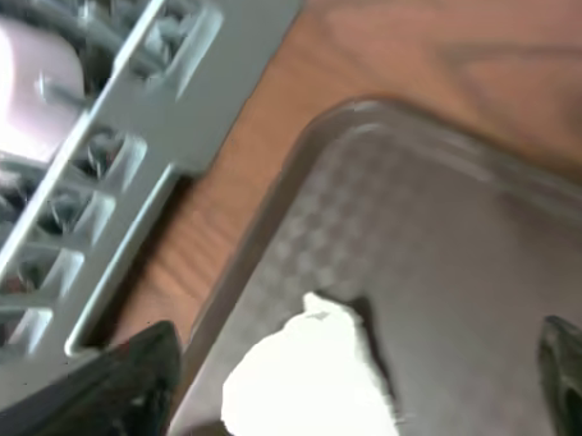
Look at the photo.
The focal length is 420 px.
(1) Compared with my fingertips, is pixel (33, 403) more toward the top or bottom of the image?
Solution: Bottom.
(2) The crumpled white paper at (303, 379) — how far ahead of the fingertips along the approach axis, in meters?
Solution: 0.106 m.
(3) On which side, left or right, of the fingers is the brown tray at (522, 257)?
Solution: Right.
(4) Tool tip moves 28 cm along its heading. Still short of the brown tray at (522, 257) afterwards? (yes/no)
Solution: No.
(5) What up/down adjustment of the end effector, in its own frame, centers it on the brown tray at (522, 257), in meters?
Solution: 0.058 m down.
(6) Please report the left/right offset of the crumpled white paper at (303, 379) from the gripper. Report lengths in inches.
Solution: 1.1 in to the left.
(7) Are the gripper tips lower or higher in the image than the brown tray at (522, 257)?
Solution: Lower.
